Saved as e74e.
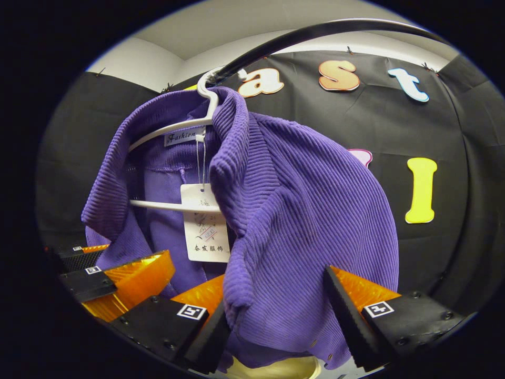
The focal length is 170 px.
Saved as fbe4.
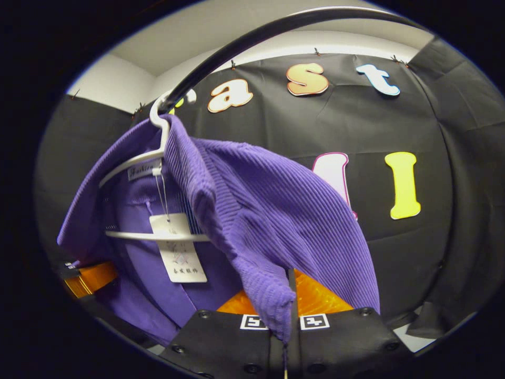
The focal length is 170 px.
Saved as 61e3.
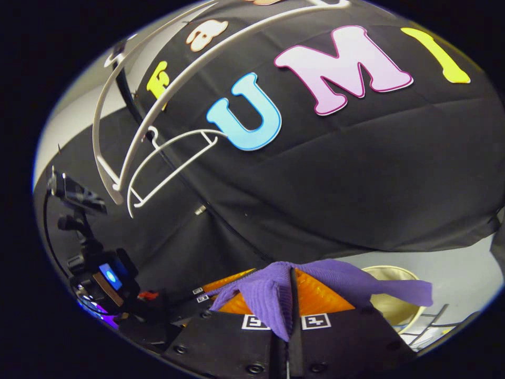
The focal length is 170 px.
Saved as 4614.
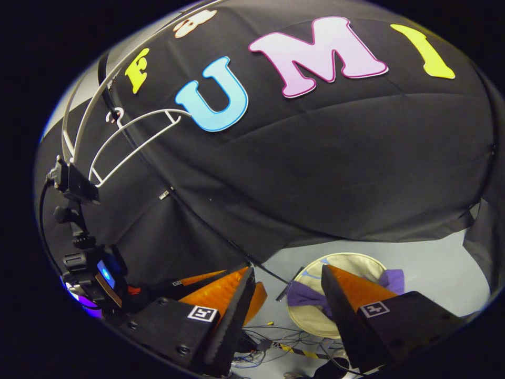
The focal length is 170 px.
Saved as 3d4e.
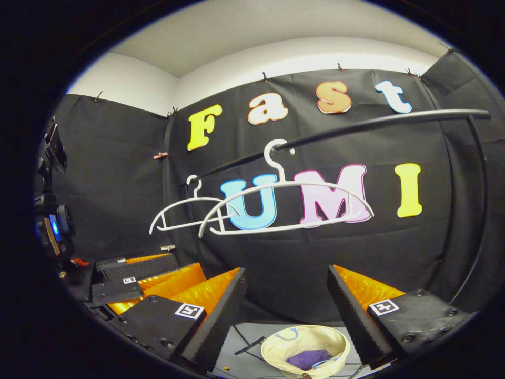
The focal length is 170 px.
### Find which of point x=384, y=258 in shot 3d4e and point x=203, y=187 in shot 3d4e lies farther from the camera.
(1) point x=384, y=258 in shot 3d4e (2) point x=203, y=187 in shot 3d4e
(2) point x=203, y=187 in shot 3d4e

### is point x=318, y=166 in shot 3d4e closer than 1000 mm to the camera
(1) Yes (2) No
(1) Yes

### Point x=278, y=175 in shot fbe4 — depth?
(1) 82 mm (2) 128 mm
(2) 128 mm

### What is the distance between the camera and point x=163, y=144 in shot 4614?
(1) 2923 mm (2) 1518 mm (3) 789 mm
(3) 789 mm

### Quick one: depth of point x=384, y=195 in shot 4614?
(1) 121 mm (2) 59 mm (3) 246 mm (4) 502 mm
(4) 502 mm

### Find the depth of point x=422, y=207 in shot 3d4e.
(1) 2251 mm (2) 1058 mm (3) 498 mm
(3) 498 mm

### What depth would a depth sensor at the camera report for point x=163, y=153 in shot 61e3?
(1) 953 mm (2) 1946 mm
(1) 953 mm

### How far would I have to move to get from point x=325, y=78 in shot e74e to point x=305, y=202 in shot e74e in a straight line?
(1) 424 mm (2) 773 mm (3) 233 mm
(2) 773 mm

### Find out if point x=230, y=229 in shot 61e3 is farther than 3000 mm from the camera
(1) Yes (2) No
(2) No

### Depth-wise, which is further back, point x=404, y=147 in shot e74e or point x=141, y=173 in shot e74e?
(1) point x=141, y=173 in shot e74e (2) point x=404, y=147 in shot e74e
(2) point x=404, y=147 in shot e74e

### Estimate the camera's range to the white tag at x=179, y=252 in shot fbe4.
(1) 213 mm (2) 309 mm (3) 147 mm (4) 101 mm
(3) 147 mm

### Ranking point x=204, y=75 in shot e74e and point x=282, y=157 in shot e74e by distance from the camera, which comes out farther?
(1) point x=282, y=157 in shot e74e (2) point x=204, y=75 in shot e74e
(2) point x=204, y=75 in shot e74e

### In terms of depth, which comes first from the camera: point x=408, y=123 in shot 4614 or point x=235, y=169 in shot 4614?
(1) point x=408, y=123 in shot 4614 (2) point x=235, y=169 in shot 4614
(1) point x=408, y=123 in shot 4614

